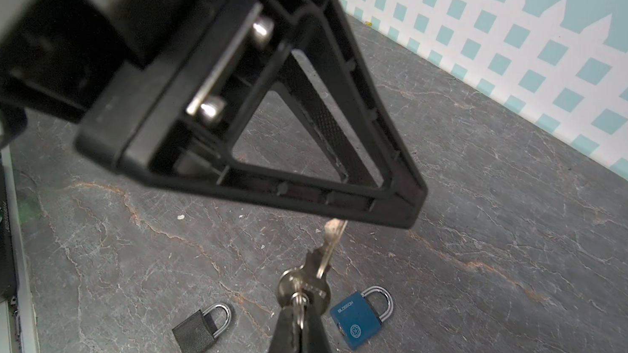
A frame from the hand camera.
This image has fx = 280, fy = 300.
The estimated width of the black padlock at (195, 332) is 3.2 centimetres.
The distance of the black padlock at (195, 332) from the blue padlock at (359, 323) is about 15.3 centimetres.
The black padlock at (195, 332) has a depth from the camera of 26.1 centimetres.
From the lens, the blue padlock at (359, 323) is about 27.1 centimetres away.
